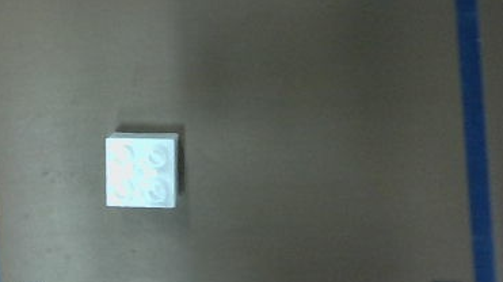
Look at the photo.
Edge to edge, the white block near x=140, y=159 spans 3.2 cm.
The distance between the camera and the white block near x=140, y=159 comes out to 28.9 cm.
